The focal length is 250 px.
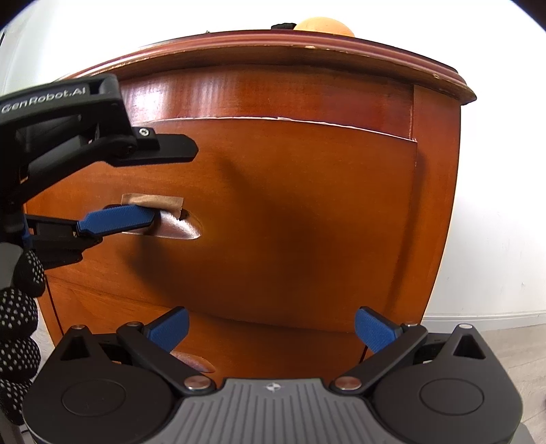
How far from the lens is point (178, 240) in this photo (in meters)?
0.182

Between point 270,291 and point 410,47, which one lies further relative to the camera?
point 410,47

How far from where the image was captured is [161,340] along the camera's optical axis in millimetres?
93

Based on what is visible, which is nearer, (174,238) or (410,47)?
(174,238)

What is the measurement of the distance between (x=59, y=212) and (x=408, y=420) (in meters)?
0.290

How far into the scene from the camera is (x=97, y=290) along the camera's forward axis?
8.15 inches

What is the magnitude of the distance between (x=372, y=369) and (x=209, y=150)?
0.159m

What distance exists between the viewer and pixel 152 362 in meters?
0.062

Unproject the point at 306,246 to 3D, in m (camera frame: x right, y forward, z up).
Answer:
(0.022, 0.178, -0.001)

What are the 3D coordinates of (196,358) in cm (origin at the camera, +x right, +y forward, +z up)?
(-7.7, 22.4, -11.1)

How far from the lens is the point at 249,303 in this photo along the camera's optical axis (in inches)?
7.65

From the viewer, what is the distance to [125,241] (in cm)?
18.5

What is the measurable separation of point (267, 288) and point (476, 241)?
0.653m

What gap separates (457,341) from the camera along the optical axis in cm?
6.5

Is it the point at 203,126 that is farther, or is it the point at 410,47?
the point at 410,47

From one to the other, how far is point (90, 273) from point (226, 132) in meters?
0.186

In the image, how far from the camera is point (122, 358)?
7.3cm
